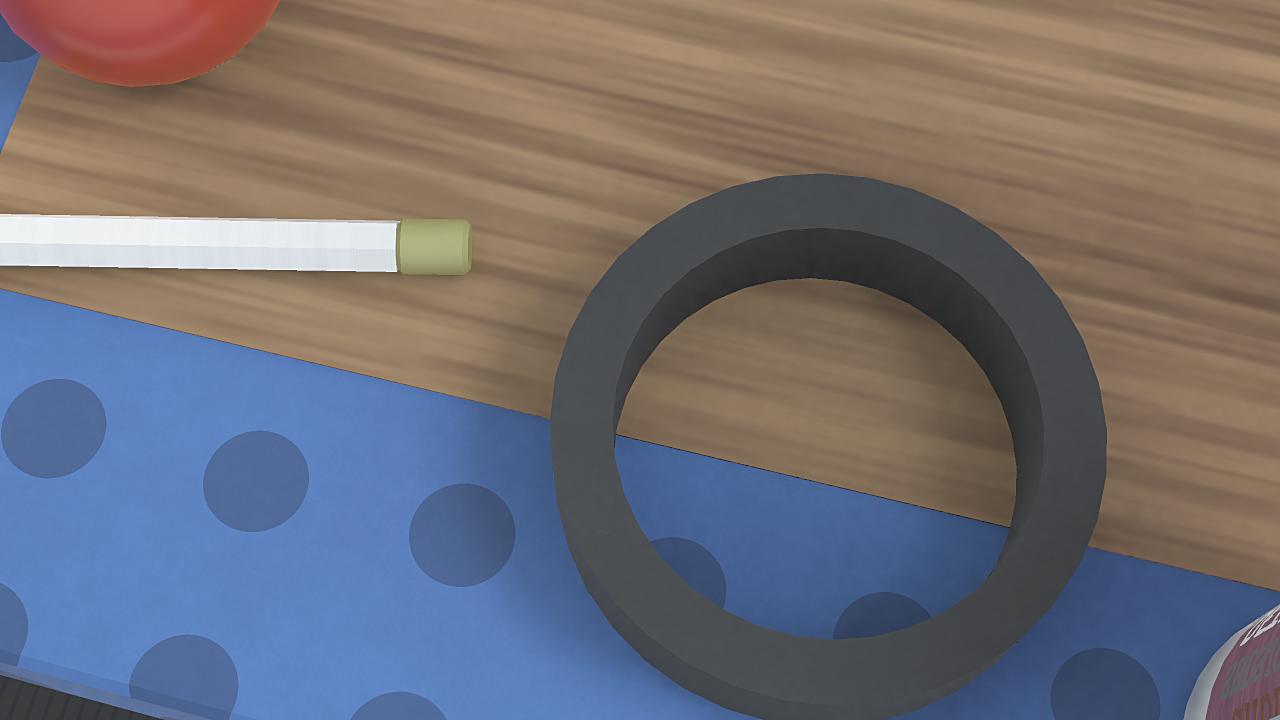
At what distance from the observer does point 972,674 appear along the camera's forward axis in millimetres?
309

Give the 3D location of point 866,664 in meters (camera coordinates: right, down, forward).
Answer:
(0.038, 0.051, 0.304)

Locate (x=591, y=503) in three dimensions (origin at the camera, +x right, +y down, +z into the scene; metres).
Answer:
(-0.008, 0.025, 0.314)

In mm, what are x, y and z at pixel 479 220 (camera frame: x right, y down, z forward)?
(-32, -28, 358)

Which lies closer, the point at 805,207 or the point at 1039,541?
the point at 1039,541

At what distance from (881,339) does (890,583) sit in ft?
0.16

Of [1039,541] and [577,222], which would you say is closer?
[1039,541]

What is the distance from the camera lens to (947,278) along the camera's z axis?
1.093ft

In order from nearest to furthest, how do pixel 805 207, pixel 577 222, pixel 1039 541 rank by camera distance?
pixel 1039 541 < pixel 805 207 < pixel 577 222

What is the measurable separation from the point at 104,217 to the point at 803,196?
0.13 m

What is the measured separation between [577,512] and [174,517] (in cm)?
8.0

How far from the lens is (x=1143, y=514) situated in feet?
1.11

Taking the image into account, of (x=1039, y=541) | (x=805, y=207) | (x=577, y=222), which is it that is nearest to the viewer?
(x=1039, y=541)

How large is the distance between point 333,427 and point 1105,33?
17.6cm

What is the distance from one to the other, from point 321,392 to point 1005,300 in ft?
0.42

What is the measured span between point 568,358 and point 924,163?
9.0 cm

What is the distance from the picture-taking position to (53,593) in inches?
13.09

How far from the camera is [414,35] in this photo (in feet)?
1.22

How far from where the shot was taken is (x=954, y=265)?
1.081 ft

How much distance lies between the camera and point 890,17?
14.75 inches

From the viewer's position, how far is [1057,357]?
0.32 m

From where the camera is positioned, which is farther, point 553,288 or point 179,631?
point 553,288

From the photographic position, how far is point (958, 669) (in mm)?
304
